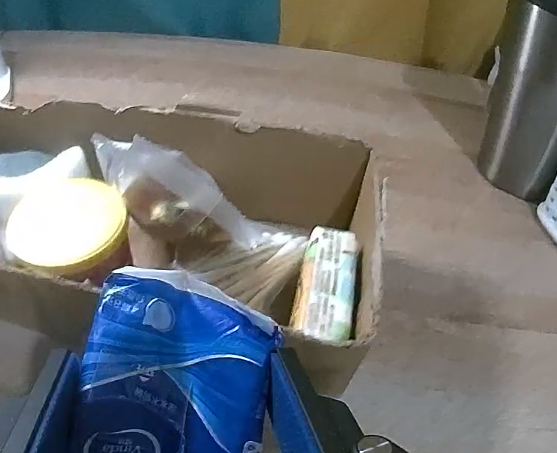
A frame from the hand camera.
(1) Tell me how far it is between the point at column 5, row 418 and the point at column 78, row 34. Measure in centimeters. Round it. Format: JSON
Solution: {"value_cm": 55}
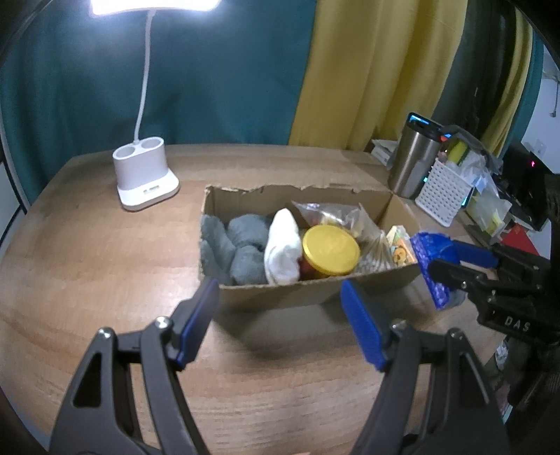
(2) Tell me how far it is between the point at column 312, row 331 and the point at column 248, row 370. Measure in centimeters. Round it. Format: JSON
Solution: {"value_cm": 8}
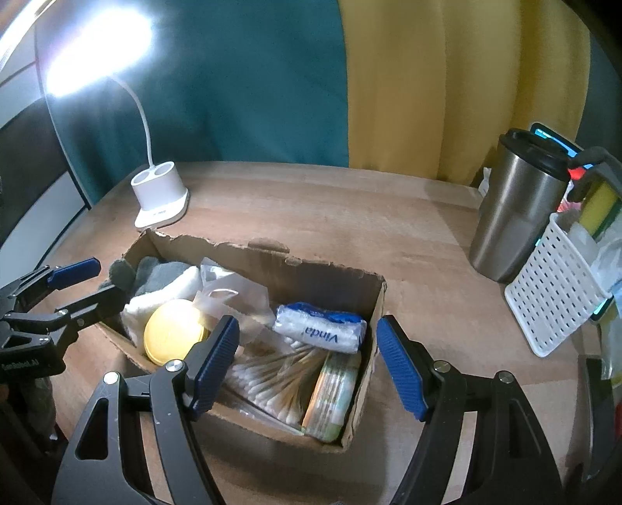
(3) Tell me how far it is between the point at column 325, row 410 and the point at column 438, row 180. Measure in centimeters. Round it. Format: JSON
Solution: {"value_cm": 42}
